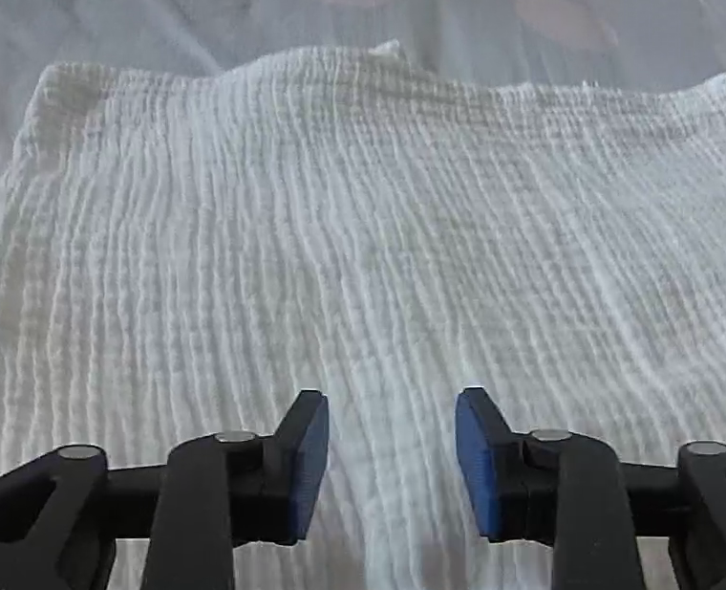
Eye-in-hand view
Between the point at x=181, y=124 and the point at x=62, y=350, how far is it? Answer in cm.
13.1 cm
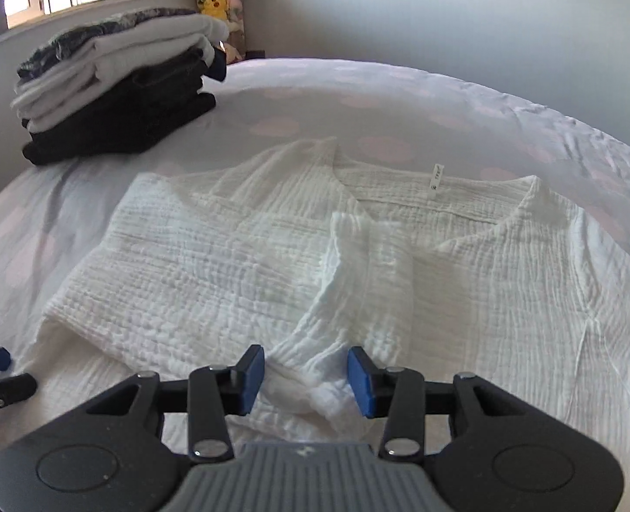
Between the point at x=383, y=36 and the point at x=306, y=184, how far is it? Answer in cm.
161.2 cm
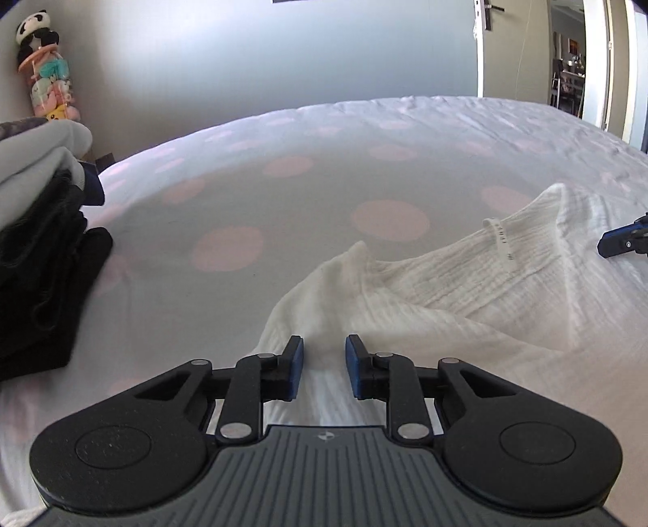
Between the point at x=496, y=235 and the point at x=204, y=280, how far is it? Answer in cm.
25.1 cm
